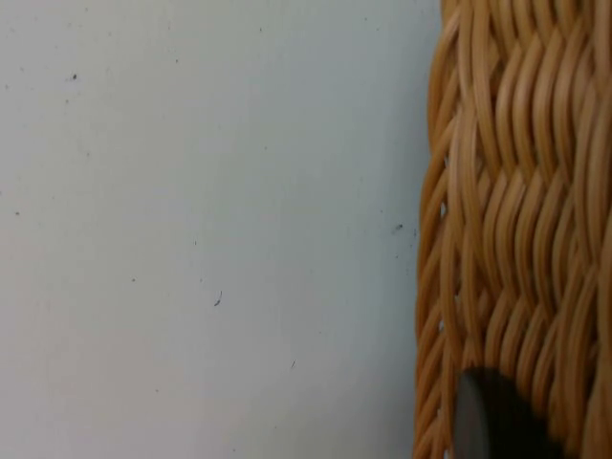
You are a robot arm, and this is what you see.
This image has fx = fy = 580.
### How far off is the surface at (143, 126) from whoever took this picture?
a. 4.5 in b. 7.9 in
b

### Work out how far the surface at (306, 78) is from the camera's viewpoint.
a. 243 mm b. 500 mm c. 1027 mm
a

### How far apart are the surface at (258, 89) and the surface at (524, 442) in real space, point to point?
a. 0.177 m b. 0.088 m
a

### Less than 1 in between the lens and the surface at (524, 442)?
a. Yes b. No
b

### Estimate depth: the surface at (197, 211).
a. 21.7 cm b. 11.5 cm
a

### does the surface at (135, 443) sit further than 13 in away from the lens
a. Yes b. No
b

